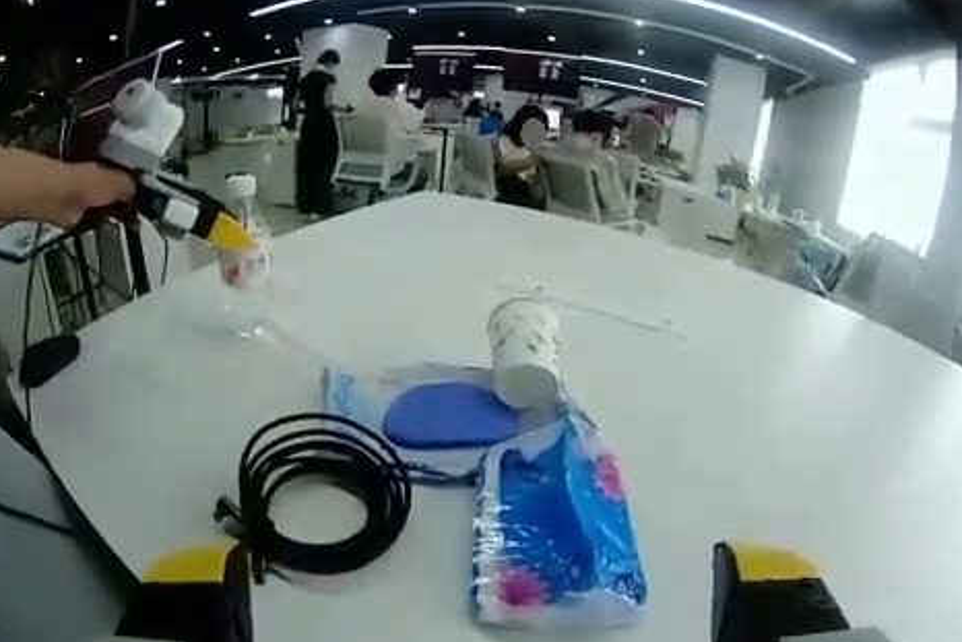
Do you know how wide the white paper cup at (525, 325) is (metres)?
0.058 m
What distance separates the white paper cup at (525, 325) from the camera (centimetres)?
37.3 cm
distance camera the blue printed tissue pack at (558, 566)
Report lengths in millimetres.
230 mm
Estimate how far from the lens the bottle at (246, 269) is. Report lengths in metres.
0.400 m
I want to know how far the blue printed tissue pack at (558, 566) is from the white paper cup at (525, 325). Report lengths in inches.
8.2 in
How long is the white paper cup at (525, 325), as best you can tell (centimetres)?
9.6 cm
